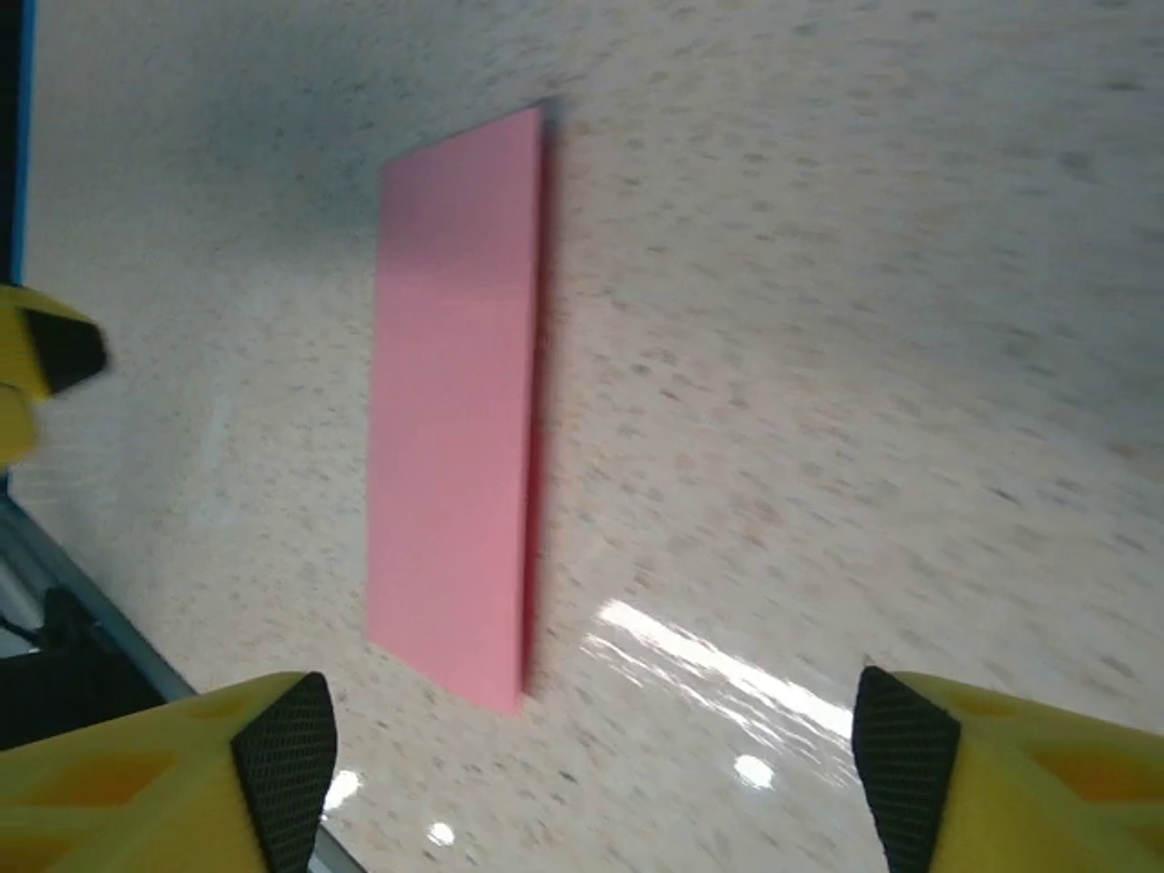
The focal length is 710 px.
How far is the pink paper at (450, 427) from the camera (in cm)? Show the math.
Actual size ≈ 19.8 cm
Endpoints: (441, 682), (461, 135)
Size in the image = √((461 − 441)² + (682 − 135)²) = 547 px
Distance from the camera = focal length × actual size ÷ size in the image = 710 × 19.8 ÷ 547 = 25.7 cm
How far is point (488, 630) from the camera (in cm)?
24.7
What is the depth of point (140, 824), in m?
0.058
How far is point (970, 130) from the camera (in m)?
0.152
